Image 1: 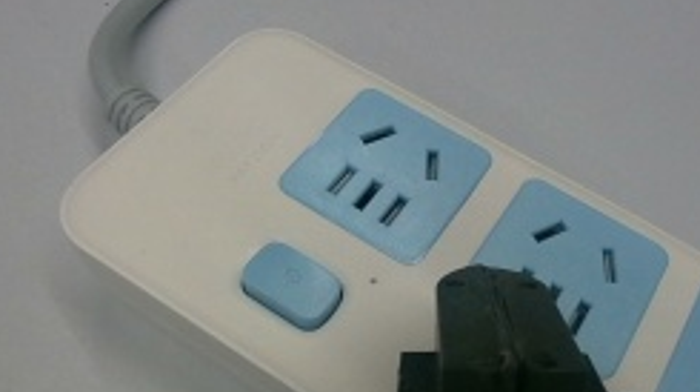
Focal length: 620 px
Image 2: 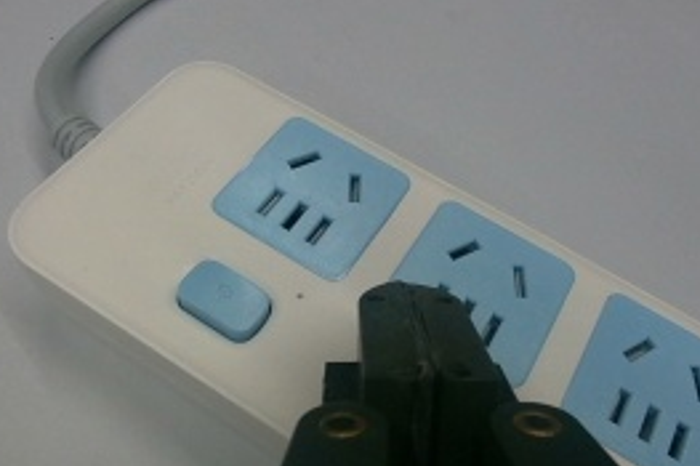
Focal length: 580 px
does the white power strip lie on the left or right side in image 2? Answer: left
